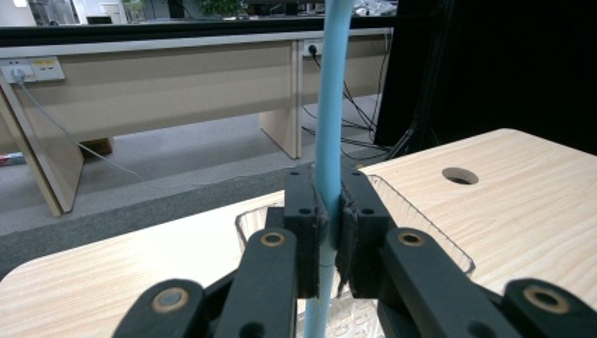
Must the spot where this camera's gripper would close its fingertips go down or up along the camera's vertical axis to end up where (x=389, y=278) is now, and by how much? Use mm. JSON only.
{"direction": "down", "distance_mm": 19}

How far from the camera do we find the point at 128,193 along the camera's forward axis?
161.9 centimetres

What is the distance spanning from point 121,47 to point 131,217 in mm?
759

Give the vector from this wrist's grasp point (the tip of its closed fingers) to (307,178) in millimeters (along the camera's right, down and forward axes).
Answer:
(-6, -4, -7)

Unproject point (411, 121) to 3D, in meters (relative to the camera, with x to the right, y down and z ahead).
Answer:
(0.566, -0.237, 1.524)

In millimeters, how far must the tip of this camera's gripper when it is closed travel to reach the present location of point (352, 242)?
35

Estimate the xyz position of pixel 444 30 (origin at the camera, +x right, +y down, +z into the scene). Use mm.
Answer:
(606, -578, 1261)

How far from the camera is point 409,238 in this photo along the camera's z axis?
74mm

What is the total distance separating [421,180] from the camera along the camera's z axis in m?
0.438

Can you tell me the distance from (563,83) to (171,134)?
2.237 meters

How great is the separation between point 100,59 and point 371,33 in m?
1.346

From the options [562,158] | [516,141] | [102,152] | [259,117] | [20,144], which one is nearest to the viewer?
[562,158]

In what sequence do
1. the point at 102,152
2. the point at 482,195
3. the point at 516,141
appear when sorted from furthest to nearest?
the point at 102,152 → the point at 516,141 → the point at 482,195

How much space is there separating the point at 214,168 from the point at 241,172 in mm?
173

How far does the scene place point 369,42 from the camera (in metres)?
1.749

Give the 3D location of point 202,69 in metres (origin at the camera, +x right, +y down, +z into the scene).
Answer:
(-0.450, -0.465, 1.423)

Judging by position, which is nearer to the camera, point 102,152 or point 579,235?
point 579,235

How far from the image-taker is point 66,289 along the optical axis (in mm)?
277

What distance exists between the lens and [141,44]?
1224 millimetres

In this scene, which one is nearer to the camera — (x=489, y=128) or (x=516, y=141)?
(x=516, y=141)

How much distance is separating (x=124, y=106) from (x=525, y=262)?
4.889ft

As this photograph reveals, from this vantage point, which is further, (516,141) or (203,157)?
(203,157)

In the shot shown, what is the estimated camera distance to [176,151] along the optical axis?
2046mm

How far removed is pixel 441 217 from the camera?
0.364 meters

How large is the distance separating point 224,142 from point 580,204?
1998 millimetres

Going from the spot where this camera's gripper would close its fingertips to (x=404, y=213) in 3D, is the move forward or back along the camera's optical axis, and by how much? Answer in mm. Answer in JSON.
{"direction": "forward", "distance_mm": 92}

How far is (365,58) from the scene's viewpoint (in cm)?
178.9
